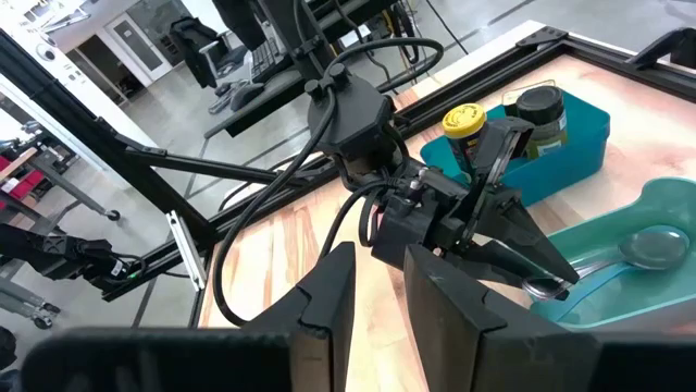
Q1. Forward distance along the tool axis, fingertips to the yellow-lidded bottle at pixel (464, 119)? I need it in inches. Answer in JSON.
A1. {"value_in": 12.2}

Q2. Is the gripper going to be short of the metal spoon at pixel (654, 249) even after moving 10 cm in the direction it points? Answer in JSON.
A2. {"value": true}

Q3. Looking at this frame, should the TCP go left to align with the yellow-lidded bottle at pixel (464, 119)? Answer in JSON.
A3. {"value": false}

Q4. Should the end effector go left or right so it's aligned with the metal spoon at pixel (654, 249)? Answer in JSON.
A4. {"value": "right"}

